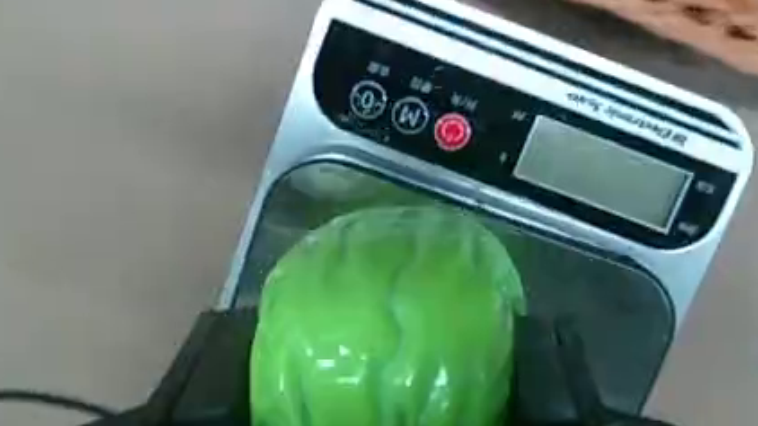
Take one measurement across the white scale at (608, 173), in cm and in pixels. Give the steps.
Real size ≈ 14.7 cm
Opposite edges: (276, 132), (703, 276)
Apparent size = sqrt((703 - 276)^2 + (276 - 132)^2) = 451 px
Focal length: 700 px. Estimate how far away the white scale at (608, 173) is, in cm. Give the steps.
Depth = focal length * real size / apparent size = 700 * 14.7 / 451 = 22.8 cm
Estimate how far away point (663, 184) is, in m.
0.223
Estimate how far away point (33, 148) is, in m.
0.246
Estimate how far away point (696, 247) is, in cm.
22.5
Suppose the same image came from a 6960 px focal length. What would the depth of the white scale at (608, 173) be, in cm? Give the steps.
Depth = focal length * real size / apparent size = 6960 * 14.7 / 451 = 226.9 cm
